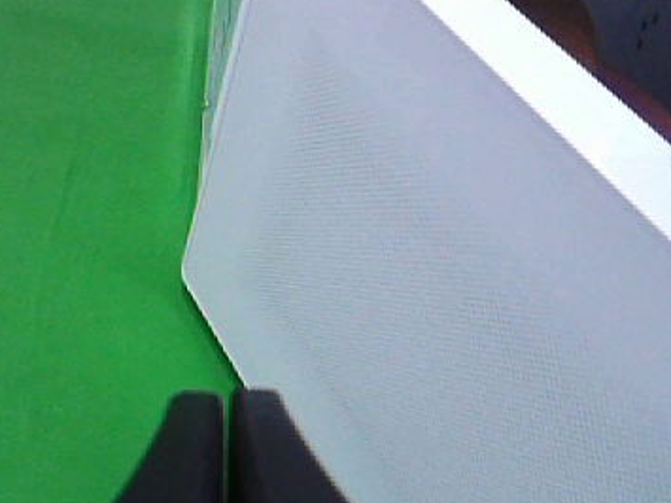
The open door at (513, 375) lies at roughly 11 inches from the camera.
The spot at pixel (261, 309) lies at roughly 16 inches from the camera.
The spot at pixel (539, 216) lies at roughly 10 inches from the camera.
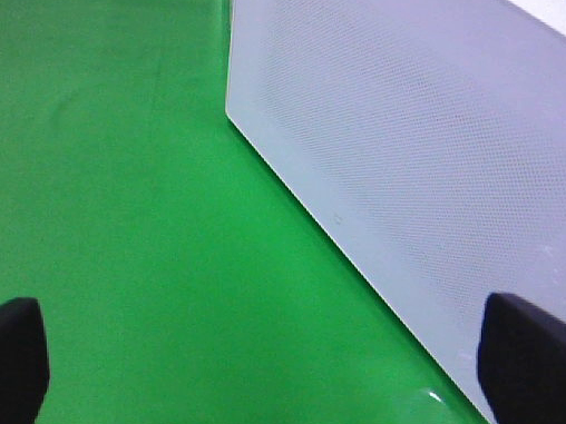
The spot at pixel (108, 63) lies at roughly 23 inches from the camera.
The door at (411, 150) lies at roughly 13 inches from the camera.
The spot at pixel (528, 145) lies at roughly 10 inches from the camera.
